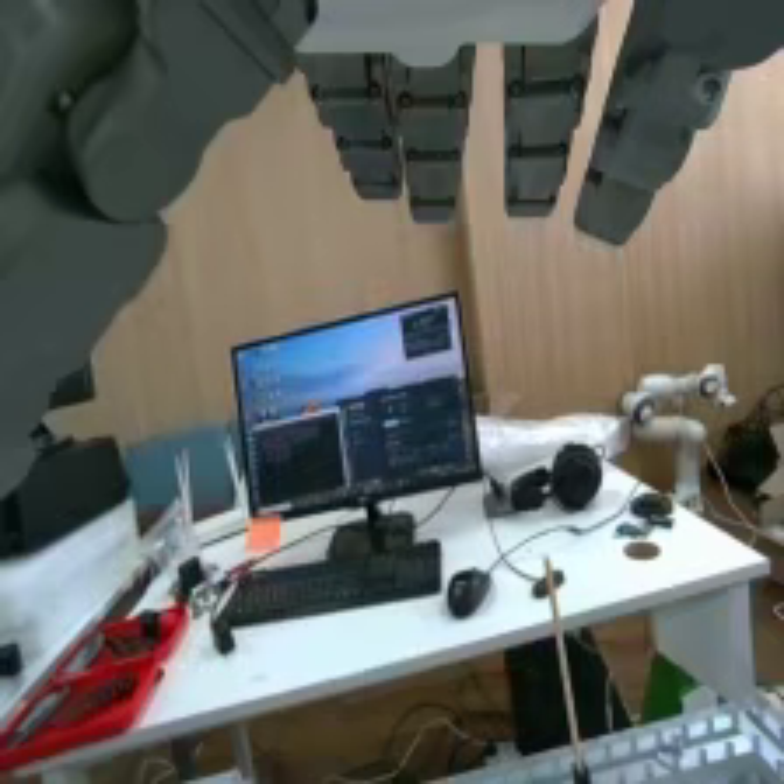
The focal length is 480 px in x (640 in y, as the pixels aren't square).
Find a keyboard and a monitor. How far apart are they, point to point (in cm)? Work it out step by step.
Keyboard: at (327, 586), depth ≈ 94.2 cm
Monitor: at (369, 411), depth ≈ 108.4 cm
Offset across the image ≈ 26.5 cm
Depth offset = 108.4 - 94.2 = 14.2 cm
Total distance = √(offset across the image² + depth offset²) = √(26.5² + 14.2²) = 30.1 cm
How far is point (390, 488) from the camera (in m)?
1.075
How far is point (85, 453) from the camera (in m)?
1.169
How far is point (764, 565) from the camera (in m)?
0.751
